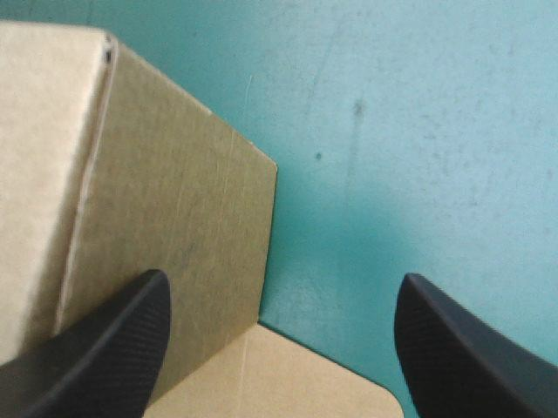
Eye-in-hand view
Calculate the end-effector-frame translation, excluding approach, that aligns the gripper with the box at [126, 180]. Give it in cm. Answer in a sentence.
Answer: The offset is 3.9 cm left and 3.7 cm up.
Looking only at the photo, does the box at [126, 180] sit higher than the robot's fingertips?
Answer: Yes.
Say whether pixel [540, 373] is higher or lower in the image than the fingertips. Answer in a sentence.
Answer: Pixel [540, 373] is lower in the image.
